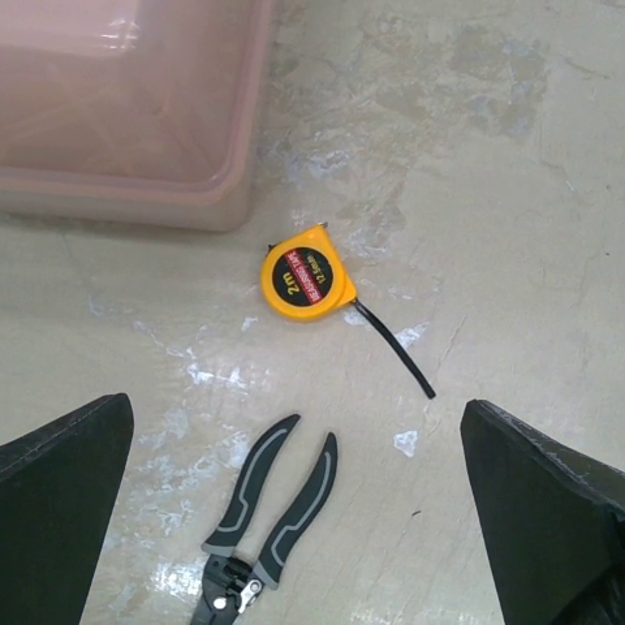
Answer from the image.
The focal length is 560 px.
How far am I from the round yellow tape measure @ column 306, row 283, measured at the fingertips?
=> 0.230 m
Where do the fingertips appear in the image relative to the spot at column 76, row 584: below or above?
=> above
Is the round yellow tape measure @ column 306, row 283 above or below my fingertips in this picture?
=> above
